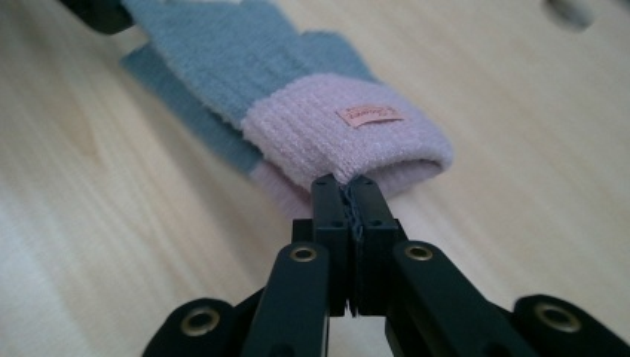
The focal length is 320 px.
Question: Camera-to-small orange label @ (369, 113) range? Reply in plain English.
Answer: I'd say 13.0 cm.

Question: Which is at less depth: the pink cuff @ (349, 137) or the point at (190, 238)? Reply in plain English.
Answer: The pink cuff @ (349, 137) is in front.

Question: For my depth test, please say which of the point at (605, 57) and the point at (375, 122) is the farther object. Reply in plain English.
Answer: Farther: the point at (605, 57)

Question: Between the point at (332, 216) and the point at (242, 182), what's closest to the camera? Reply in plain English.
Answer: That would be the point at (332, 216).

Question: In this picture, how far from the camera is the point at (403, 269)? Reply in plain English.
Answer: It's about 6.5 cm away.

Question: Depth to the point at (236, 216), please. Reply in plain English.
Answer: The camera is 15.4 cm from the point at (236, 216).

